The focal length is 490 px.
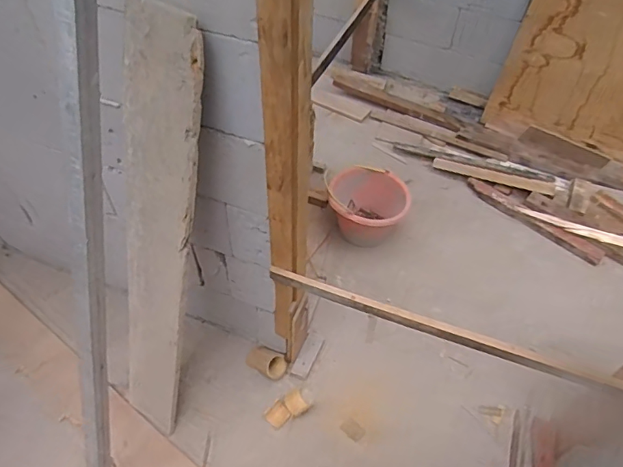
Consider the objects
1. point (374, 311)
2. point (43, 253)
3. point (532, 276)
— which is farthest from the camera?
point (532, 276)

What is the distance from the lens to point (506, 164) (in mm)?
2058

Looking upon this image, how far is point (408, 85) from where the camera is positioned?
2436 millimetres

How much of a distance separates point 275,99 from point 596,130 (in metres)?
1.778

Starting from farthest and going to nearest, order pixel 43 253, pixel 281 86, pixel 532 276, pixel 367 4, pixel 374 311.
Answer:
pixel 367 4
pixel 532 276
pixel 43 253
pixel 374 311
pixel 281 86

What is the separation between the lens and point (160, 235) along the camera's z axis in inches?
38.72

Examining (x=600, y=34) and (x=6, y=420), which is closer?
(x=6, y=420)

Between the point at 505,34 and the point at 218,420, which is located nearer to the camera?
the point at 218,420

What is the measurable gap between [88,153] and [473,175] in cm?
165.3

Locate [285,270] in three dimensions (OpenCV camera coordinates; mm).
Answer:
(-59, 86, 1133)

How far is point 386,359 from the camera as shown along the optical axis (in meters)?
1.509

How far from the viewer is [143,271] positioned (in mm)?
1093

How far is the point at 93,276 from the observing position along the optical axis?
779 mm

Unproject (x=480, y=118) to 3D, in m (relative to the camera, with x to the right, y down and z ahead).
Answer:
(0.762, -0.519, 2.213)

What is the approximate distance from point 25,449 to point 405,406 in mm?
1048

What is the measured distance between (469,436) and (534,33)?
1.545m

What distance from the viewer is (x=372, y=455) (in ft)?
4.419

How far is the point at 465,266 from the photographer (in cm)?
179.1

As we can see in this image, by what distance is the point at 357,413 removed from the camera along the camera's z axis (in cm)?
140.8

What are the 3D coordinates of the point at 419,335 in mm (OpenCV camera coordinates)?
(333, 317, 1522)

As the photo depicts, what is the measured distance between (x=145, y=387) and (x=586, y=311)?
1.489m

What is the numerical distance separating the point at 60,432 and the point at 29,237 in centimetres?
65.6

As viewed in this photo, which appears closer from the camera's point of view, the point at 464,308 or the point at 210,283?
the point at 210,283
